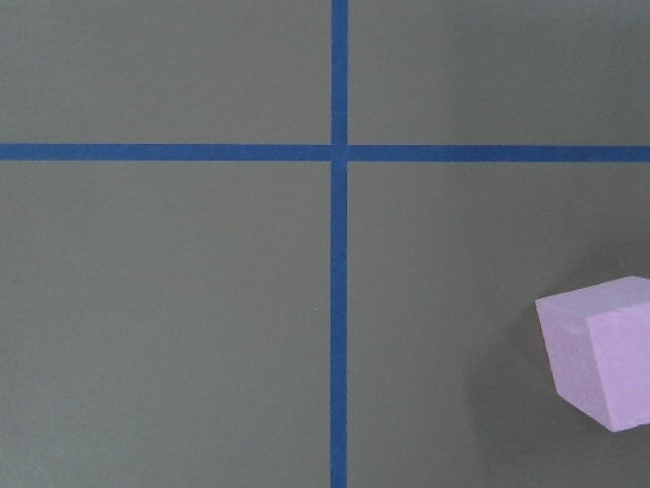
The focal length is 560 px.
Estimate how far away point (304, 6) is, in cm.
33.6
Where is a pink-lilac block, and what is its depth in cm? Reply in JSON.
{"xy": [615, 351], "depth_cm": 27.5}
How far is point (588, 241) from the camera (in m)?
0.343
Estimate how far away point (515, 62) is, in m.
0.340
